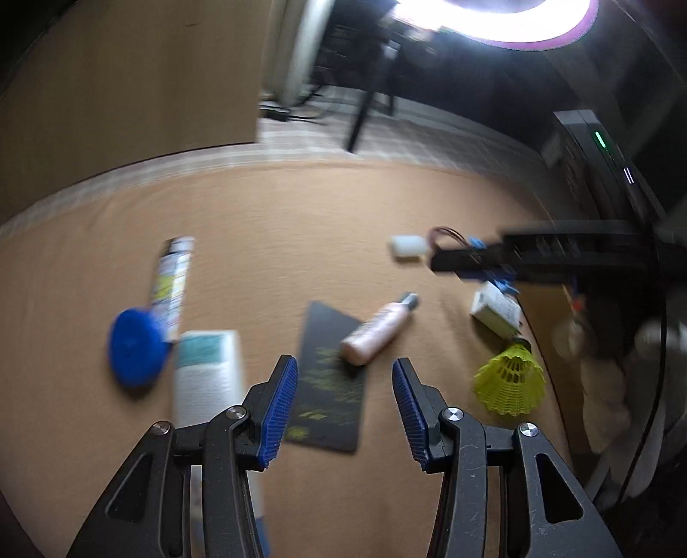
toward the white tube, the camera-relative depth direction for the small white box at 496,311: closer
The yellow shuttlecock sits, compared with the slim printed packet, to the right in the photo.
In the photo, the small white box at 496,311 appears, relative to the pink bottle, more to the right.
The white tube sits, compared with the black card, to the left in the photo.
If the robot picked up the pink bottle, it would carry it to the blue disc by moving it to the left in the frame.
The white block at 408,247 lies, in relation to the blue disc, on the right side of it in the image.
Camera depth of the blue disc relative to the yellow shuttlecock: closer.
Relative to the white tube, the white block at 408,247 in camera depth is farther.
